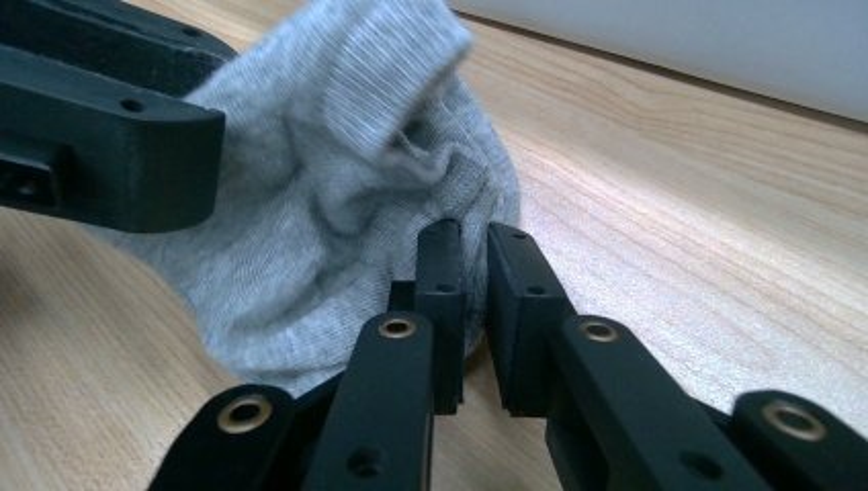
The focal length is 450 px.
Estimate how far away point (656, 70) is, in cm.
14.5
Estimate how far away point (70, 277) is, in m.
0.137
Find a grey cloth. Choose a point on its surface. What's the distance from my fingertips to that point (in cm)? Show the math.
Where the fingertips would meet: pixel (468, 271), depth ≈ 11.2 cm
Grey cloth: pixel (365, 158), depth ≈ 8.0 cm
Forward = object depth - fingertip depth = 8.0 - 11.2 = -3.2 cm
Right of the fingertips ≈ -2.1 cm
Down from the fingertips ≈ -2.2 cm
Straight-line distance = √(forward² + right² + down²) = √((-3.2)² + (-2.1)² + (-2.2)²) = 4.4 cm
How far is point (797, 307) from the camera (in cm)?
10.2
